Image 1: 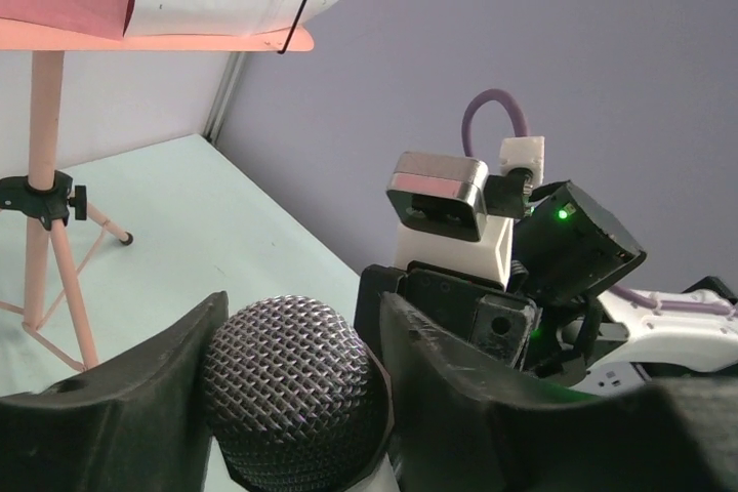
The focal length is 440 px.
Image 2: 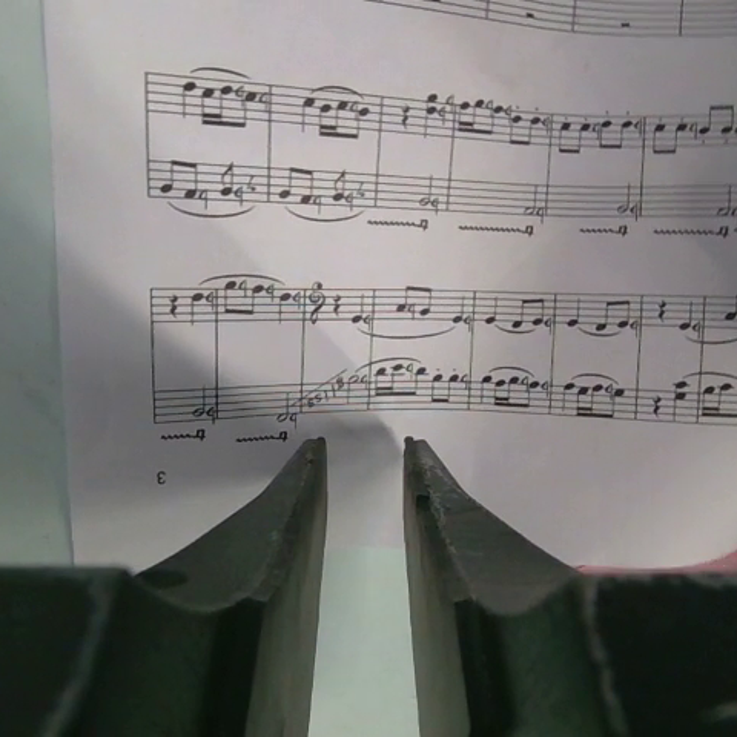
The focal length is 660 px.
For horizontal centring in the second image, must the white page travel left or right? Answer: left
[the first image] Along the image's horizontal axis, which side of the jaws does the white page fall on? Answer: left
